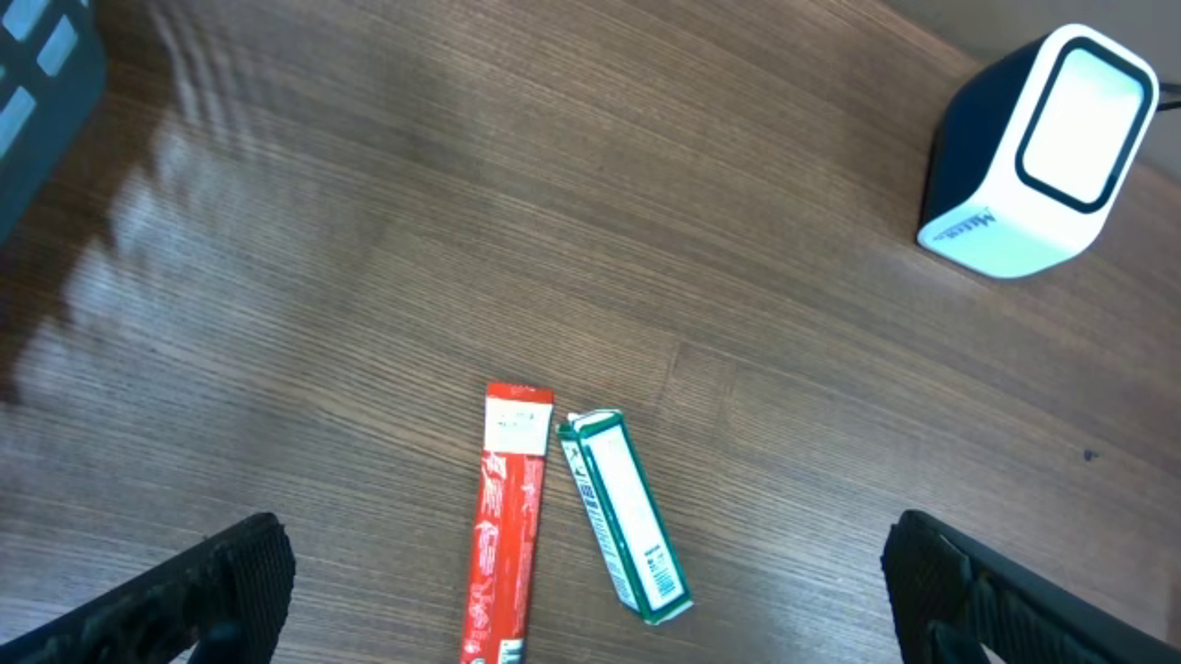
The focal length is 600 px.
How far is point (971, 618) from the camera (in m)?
0.075
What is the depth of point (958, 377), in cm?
37.8
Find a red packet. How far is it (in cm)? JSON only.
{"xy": [519, 406], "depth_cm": 28.9}
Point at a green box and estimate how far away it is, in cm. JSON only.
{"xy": [646, 570], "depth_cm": 26.8}
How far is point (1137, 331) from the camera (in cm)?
43.1
